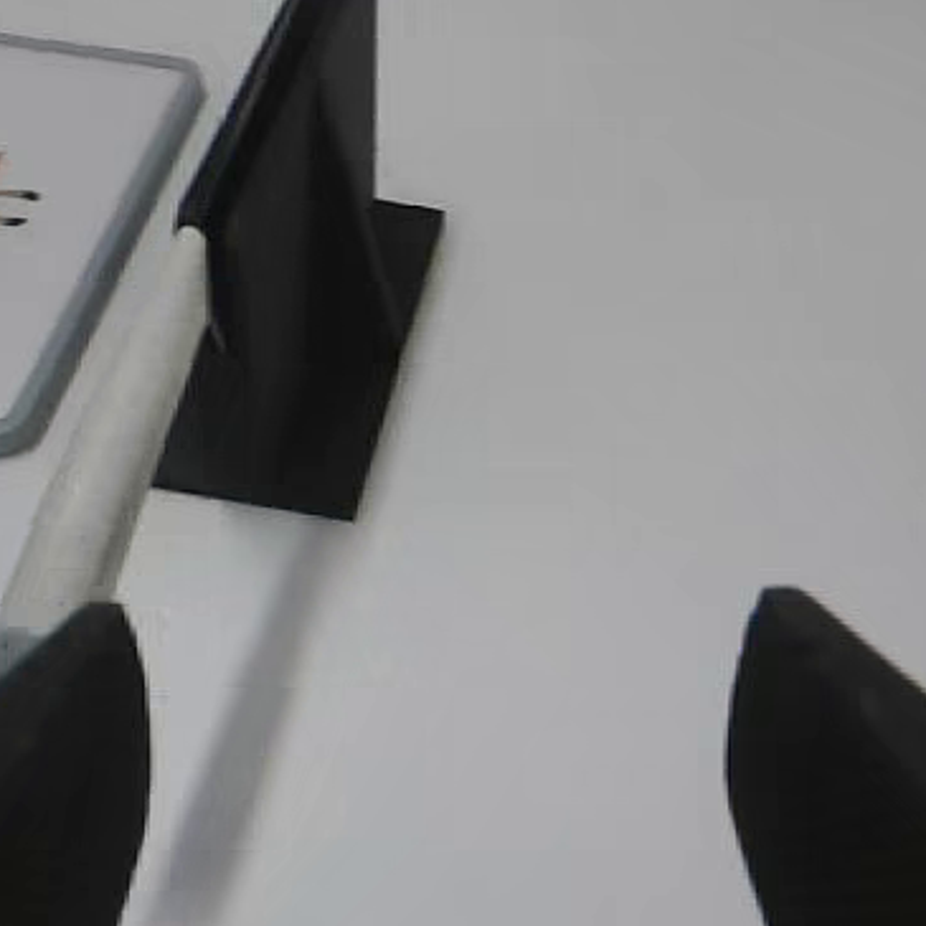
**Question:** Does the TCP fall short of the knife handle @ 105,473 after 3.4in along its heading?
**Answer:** yes

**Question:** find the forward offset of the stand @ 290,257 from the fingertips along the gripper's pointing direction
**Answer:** 272mm

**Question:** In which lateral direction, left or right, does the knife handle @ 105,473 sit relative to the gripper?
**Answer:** left

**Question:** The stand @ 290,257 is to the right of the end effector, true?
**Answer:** no

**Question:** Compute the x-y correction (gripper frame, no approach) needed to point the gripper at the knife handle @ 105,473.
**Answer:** left 72mm; down 46mm

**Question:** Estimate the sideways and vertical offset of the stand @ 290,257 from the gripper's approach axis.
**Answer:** left 43mm; down 34mm

